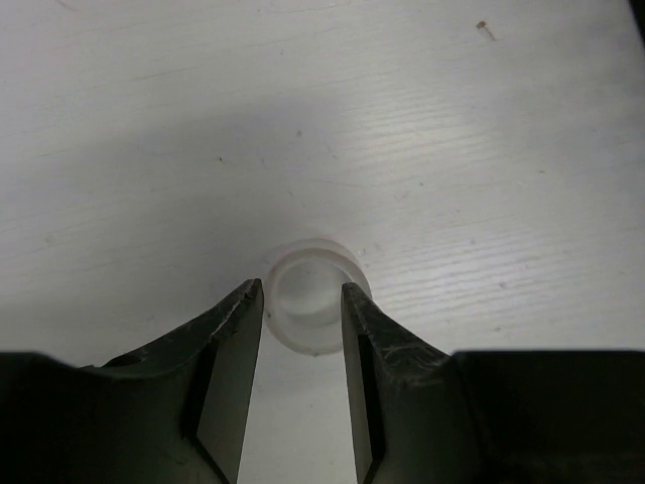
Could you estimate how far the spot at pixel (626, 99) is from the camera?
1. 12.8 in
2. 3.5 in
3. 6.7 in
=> 3
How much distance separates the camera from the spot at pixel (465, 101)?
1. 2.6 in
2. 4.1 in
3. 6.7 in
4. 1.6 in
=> 3
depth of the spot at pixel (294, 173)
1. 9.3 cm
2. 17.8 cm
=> 2
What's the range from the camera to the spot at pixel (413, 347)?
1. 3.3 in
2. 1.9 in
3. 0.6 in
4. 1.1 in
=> 1
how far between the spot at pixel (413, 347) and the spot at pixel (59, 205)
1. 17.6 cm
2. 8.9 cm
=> 1
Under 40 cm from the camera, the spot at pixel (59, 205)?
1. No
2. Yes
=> 2
